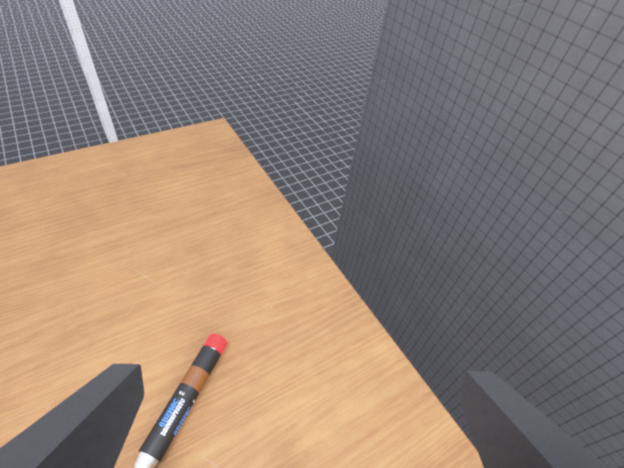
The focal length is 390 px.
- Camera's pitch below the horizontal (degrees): 48
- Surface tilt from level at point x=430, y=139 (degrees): 90
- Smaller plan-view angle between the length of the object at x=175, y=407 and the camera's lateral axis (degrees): 70
